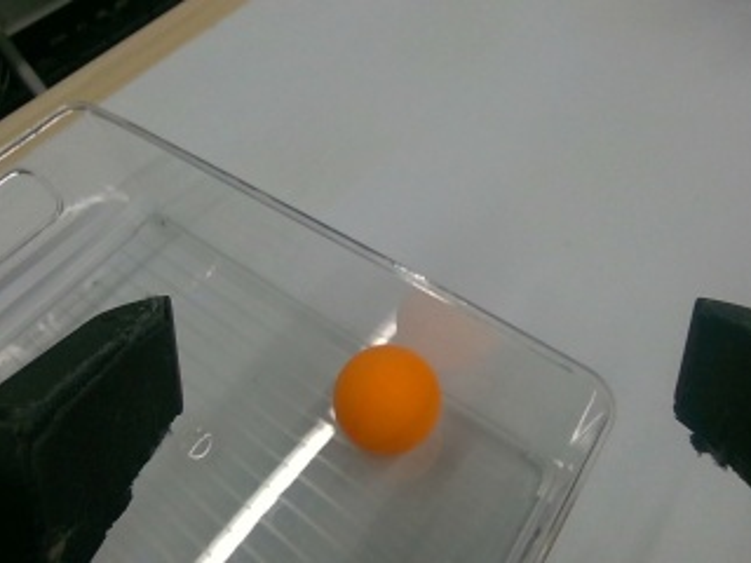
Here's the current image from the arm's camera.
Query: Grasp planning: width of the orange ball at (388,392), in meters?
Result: about 0.039 m
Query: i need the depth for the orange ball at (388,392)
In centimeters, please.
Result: about 18.1 cm
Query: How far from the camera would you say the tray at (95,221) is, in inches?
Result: about 11.9 in
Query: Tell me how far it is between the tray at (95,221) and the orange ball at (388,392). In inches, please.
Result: about 8.9 in
